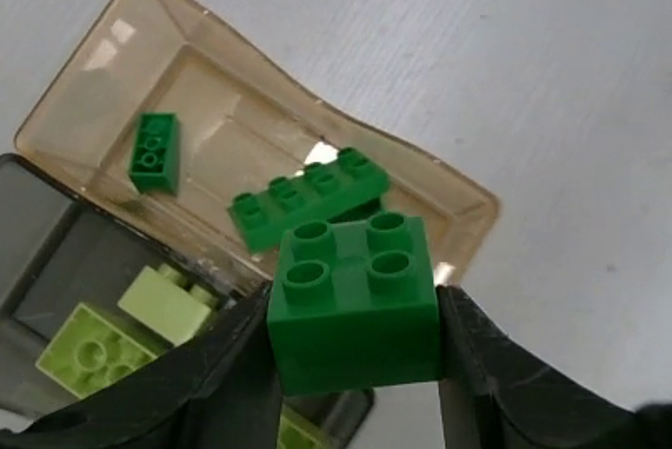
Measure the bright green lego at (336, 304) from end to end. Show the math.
Actual size ≈ 3.1 cm
Edges: (269, 313), (435, 293)
Apparent size = √((435 − 269)² + (313 − 293)²) = 167 px
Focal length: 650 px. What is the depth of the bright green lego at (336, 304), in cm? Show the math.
Depth = focal length × actual size ÷ apparent size = 650 × 3.1 ÷ 167 = 12.1 cm
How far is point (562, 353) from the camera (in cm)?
29.7
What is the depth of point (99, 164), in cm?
28.9
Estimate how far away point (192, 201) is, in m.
0.29
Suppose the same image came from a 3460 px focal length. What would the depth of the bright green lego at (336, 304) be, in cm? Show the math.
Depth = focal length × actual size ÷ apparent size = 3460 × 3.1 ÷ 167 = 64.2 cm
